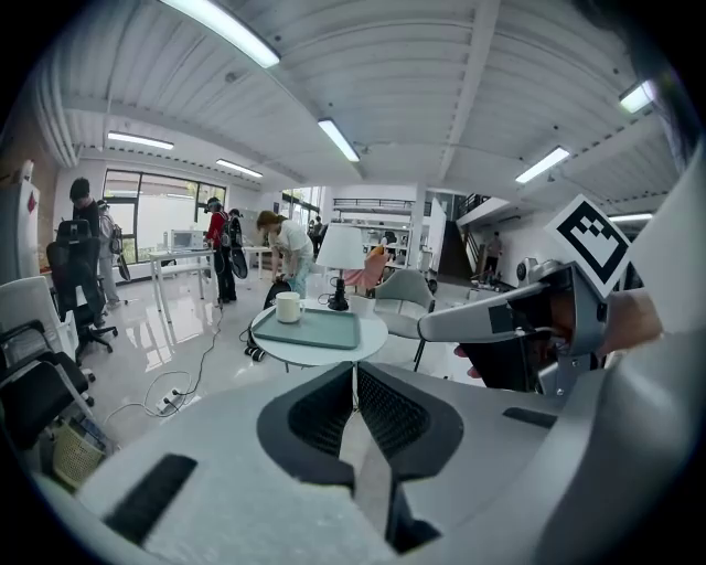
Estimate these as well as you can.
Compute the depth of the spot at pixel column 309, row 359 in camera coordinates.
Approx. 40 cm.
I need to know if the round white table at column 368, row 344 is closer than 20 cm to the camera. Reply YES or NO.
NO.
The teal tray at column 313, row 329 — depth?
Approx. 54 cm.
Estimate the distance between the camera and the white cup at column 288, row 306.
Approx. 54 cm.
